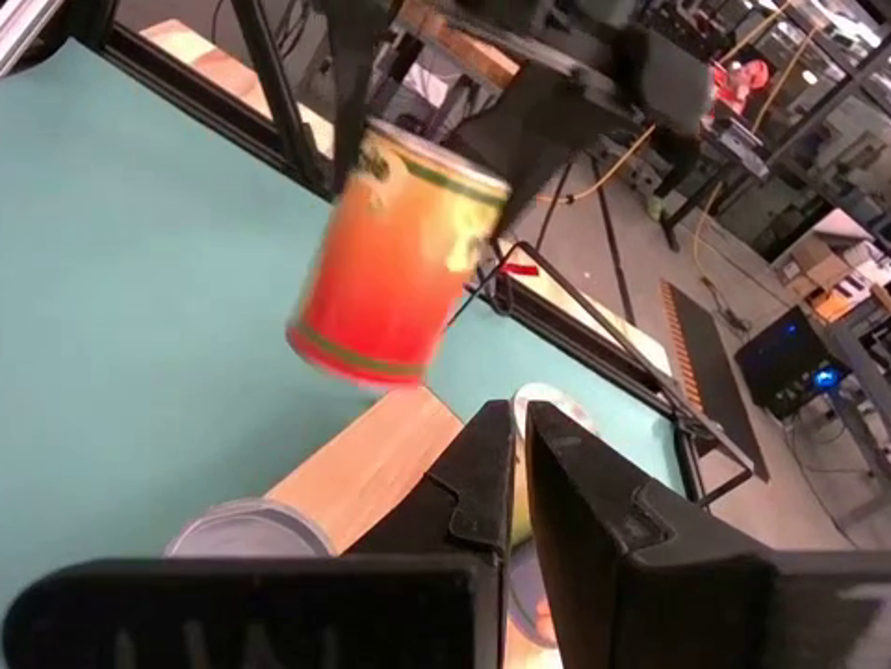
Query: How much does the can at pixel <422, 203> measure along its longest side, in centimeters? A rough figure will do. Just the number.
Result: 10
